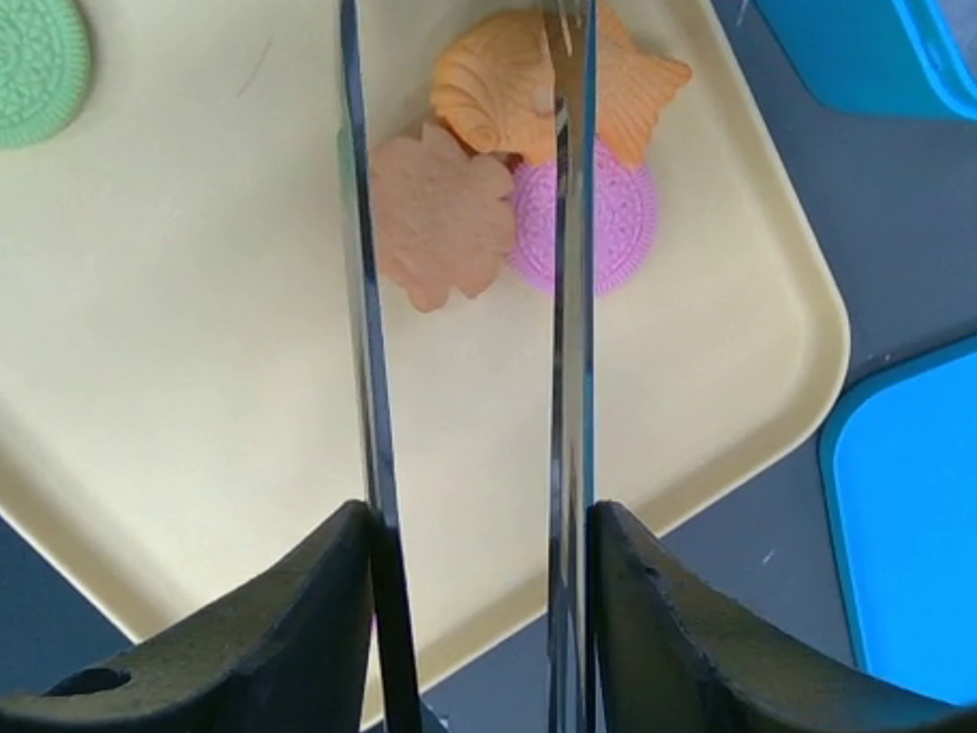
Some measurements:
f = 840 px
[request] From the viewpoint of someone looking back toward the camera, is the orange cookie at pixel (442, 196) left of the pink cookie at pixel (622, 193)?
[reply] no
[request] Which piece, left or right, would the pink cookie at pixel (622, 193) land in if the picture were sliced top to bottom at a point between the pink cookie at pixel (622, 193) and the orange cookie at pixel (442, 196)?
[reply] right
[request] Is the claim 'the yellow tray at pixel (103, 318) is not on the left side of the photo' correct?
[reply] no
